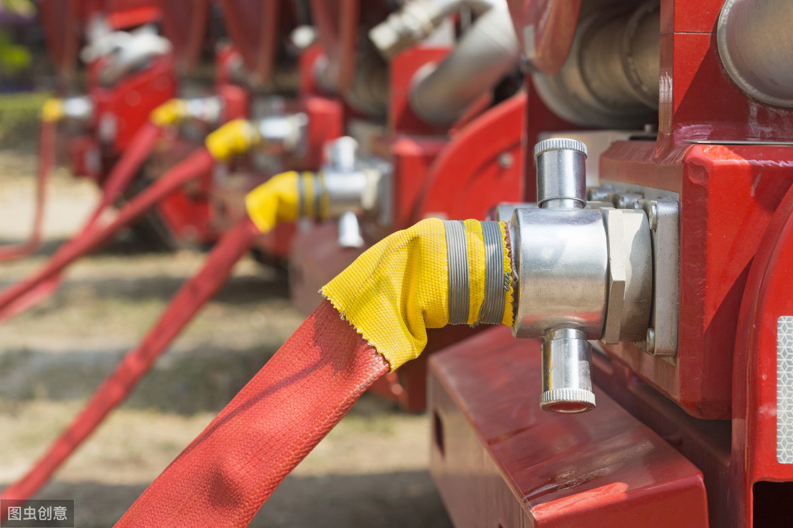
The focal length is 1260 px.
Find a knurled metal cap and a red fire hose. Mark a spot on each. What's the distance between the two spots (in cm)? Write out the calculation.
Knurled metal cap: at (560, 146), depth ≈ 122.6 cm
Red fire hose: at (263, 429), depth ≈ 118.9 cm
Difference across the image ≈ 39.4 cm
Depth difference = 122.6 - 118.9 = 3.7 cm
Distance = sqrt(difference across the image^2 + depth difference^2) = sqrt(39.4^2 + 3.7^2) = 39.6 cm
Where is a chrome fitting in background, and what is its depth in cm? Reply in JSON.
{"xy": [348, 190], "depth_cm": 232.4}
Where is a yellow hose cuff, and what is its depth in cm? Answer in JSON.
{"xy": [411, 287], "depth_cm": 121.4}
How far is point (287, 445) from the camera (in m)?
1.180
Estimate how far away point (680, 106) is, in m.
1.205
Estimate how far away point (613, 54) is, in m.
1.505
